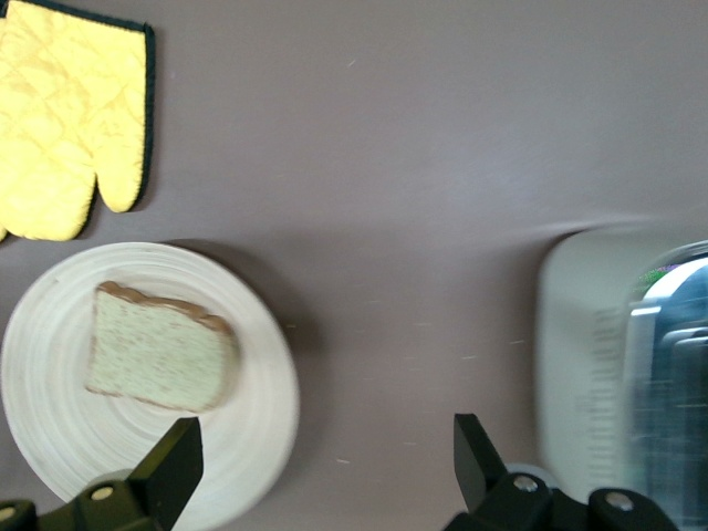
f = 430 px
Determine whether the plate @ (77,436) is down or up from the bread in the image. down
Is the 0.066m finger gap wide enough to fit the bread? No
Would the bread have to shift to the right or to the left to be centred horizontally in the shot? right
